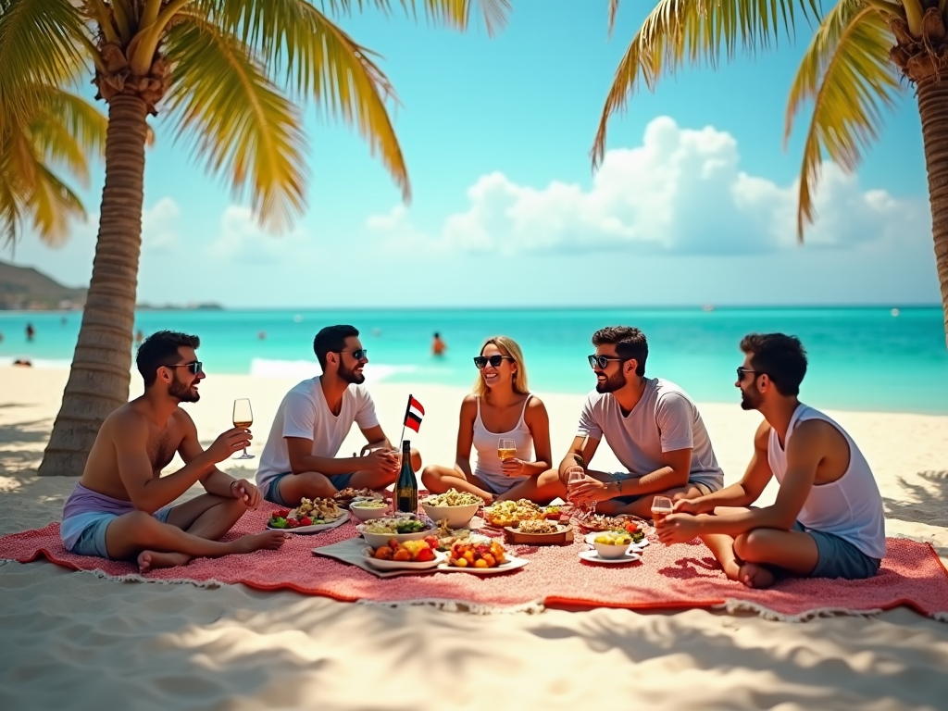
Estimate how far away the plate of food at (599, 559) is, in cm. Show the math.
Edges: (579, 556), (641, 558)
Physical size ≈ 38.9 cm
Size in pixels = √((641 − 579)² + (558 − 556)²) = 62 px
Focal length ≈ 780 px
Distance = focal length × physical size ÷ size in pixels = 780 × 38.9 ÷ 62 = 489.4 cm
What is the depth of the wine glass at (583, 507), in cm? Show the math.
Edges: (575, 466), (585, 519)
Physical size ≈ 38.8 cm
Size in pixels = √((585 − 575)² + (519 − 466)²) = 54 px
Distance = focal length × physical size ÷ size in pixels = 780 × 38.8 ÷ 54 = 560.4 cm
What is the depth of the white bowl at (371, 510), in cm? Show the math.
Edges: (349, 508), (389, 510)
Physical size ≈ 29.0 cm
Size in pixels = √((389 − 349)² + (510 − 508)²) = 40 px
Distance = focal length × physical size ÷ size in pixels = 780 × 29.0 ÷ 40 = 565.5 cm
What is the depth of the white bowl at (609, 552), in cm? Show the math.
Edges: (593, 545), (628, 548)
Physical size ≈ 22.2 cm
Size in pixels = √((628 − 593)² + (548 − 545)²) = 35 px
Distance = focal length × physical size ÷ size in pixels = 780 × 22.2 ÷ 35 = 494.7 cm
